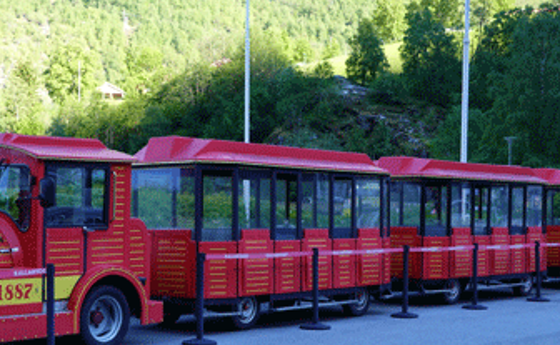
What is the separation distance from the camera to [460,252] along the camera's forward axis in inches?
740

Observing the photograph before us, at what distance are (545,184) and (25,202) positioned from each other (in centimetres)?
1493

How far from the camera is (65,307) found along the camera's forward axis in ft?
34.7

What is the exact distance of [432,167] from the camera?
61.2 feet

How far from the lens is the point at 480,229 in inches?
780

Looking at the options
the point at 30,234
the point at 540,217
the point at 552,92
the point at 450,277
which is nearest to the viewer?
the point at 30,234

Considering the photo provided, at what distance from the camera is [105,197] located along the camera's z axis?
36.8 feet

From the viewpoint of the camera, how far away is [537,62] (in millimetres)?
43410

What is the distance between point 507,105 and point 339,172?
102 feet

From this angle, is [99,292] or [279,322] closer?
[99,292]

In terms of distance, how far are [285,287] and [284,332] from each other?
44.1 inches

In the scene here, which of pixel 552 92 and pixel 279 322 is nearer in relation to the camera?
pixel 279 322

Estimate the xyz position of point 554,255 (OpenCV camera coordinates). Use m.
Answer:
(6.74, 2.08, 22.39)

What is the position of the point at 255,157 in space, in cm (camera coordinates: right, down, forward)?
(-39, -24, 1416)

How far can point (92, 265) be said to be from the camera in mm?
10899

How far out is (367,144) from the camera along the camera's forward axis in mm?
75727

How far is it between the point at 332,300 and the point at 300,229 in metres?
1.80

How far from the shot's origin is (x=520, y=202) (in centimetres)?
2120

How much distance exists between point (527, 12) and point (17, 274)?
207 ft

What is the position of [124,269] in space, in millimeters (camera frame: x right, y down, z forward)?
(-2047, 1271, 11331)

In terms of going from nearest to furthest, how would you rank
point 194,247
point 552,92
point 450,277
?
point 194,247 → point 450,277 → point 552,92

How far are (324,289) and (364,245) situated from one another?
1.53 m

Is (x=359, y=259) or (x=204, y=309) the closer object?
(x=204, y=309)
